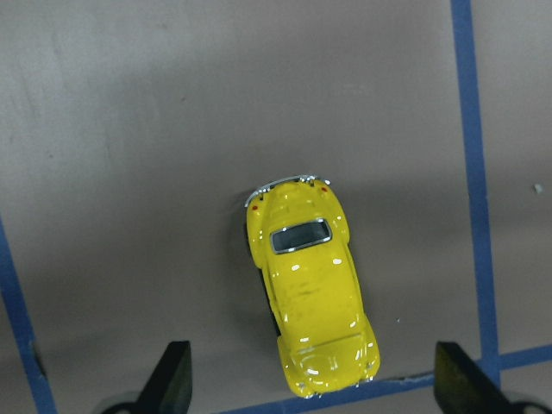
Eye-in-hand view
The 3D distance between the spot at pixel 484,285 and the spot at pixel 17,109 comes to 25.0 centimeters.
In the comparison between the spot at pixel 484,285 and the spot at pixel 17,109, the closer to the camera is the spot at pixel 17,109.
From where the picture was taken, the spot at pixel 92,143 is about 19.0 centimeters away.
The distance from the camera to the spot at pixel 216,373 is 21.3 centimeters.
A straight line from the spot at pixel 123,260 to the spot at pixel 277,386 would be 10.6 centimeters long.
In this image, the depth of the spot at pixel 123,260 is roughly 20.0 centimeters.
